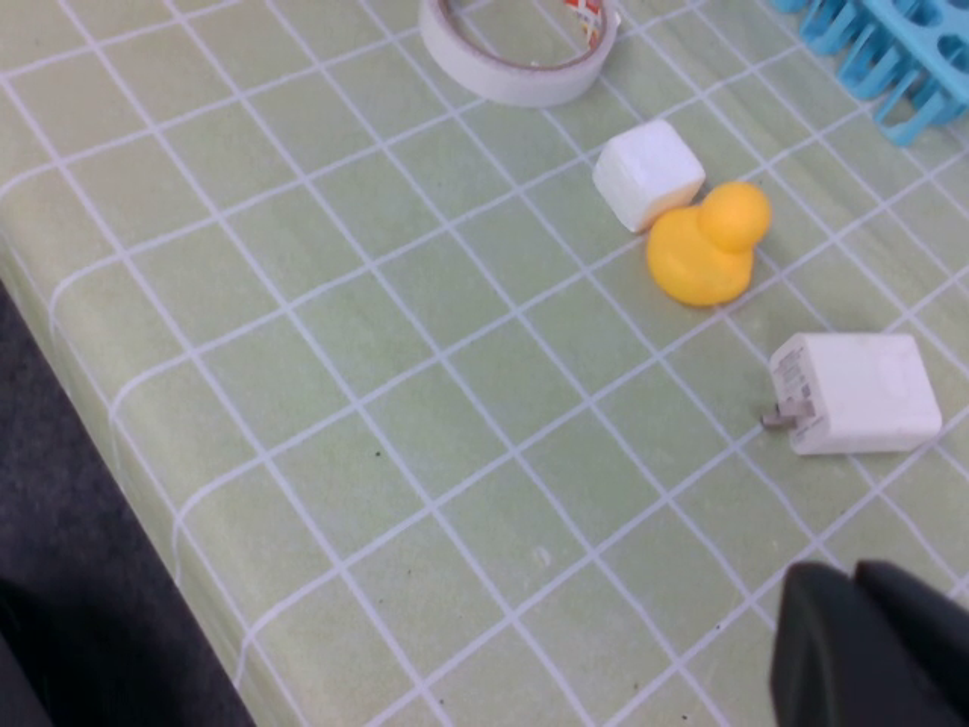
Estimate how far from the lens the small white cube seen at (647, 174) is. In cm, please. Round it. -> 41
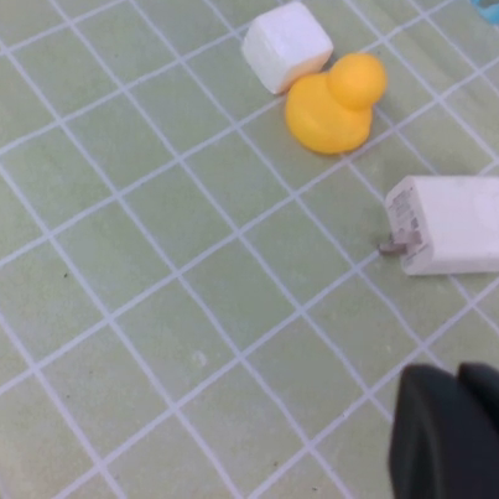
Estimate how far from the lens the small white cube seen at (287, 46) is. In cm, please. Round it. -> 41
